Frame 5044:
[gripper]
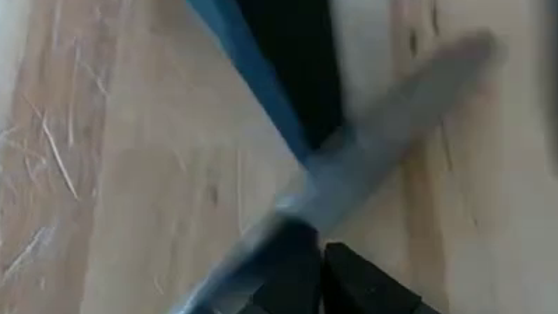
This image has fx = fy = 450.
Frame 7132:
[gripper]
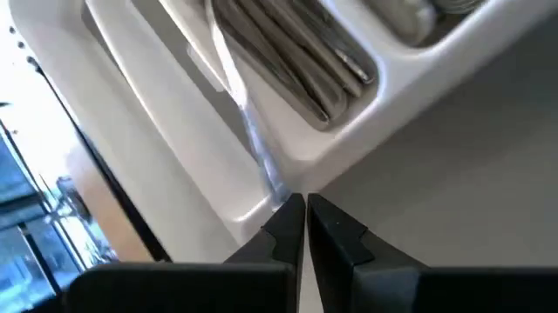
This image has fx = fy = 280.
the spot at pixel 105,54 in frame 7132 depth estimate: 23.8 cm
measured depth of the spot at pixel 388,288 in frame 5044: 7.7 cm
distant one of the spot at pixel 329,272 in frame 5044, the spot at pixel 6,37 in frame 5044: The spot at pixel 6,37 in frame 5044
